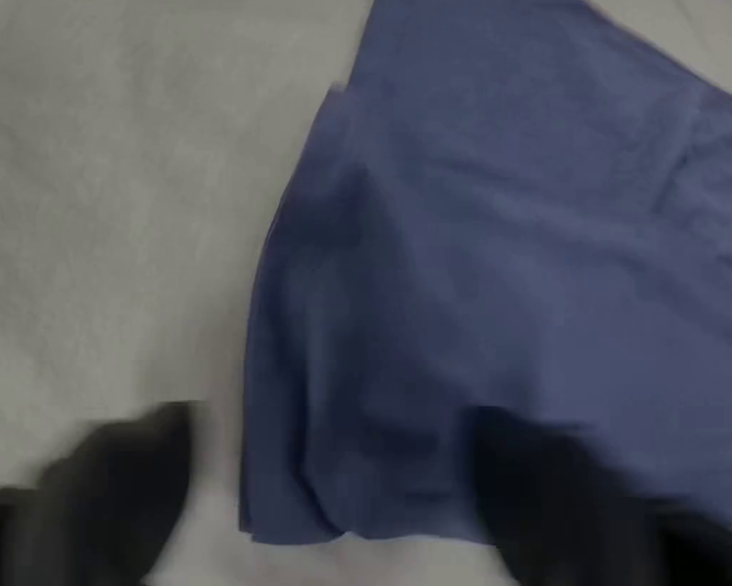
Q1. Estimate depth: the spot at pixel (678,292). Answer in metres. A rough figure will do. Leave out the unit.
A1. 0.19

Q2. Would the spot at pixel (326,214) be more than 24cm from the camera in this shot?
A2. no

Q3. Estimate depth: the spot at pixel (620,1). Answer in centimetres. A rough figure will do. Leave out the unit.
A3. 26

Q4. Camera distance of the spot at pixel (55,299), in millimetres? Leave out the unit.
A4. 123

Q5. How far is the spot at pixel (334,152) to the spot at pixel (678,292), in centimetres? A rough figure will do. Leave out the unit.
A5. 20

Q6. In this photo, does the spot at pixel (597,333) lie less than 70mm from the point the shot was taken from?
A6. no

